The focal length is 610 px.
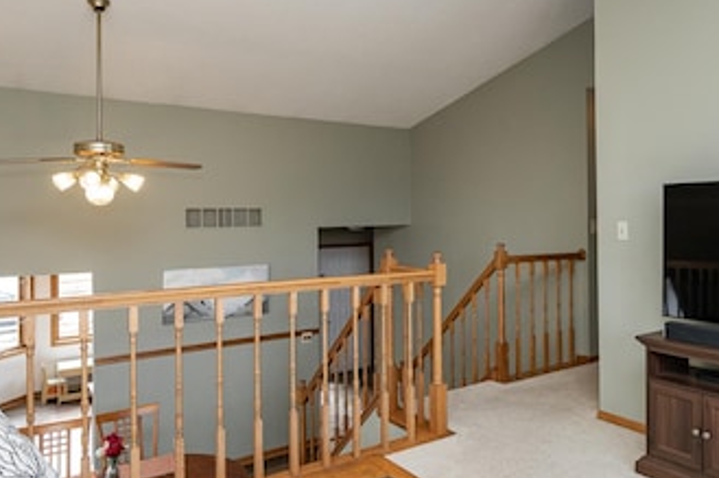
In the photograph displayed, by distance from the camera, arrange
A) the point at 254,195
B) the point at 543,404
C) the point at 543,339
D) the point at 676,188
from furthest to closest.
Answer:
the point at 254,195
the point at 543,339
the point at 543,404
the point at 676,188

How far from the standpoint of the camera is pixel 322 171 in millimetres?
6898

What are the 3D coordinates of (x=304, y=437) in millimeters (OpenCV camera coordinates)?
(-495, 1988, 6438)

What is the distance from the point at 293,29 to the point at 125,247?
262cm

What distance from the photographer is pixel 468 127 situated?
6409mm

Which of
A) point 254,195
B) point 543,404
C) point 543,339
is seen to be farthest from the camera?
point 254,195

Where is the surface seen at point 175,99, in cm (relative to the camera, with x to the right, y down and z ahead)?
(-165, -131, 594)

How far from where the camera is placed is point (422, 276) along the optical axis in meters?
3.26

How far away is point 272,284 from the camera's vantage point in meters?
2.83

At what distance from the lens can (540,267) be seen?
17.7ft

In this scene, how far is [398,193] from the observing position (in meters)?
7.36

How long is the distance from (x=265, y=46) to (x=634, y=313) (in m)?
3.50

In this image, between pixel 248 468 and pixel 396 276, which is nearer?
pixel 396 276

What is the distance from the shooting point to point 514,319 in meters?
5.54

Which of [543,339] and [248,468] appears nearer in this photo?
[543,339]

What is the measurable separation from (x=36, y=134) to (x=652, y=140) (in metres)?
4.93

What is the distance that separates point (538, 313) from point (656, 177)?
8.05ft

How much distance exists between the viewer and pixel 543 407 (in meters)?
3.87

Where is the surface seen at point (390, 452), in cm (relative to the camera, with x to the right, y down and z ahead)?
(18, 111, 327)

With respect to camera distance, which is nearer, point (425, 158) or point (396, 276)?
point (396, 276)

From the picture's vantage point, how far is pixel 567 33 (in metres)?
5.25

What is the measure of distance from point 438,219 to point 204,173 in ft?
8.31

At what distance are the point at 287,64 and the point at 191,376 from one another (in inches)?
125
